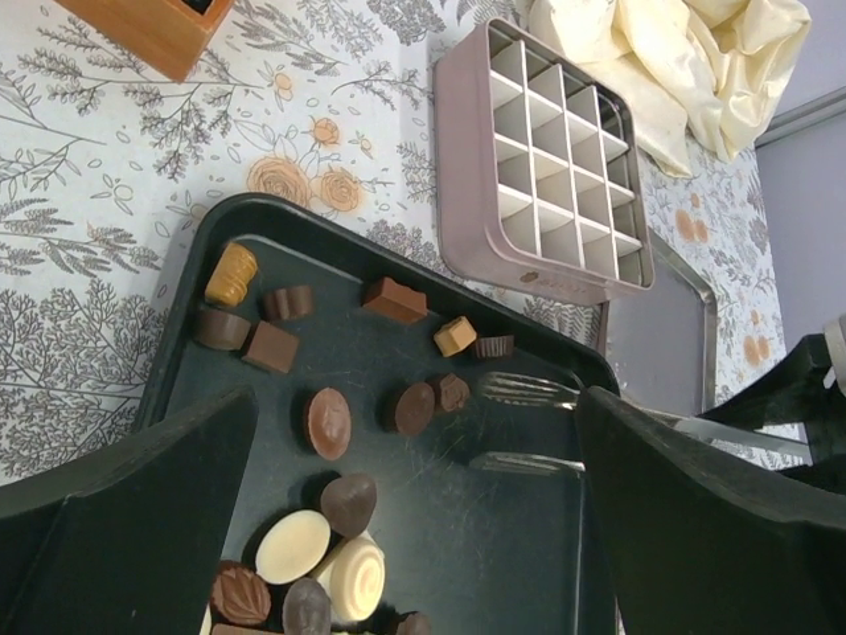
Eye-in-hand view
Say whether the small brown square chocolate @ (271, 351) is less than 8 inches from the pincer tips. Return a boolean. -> true
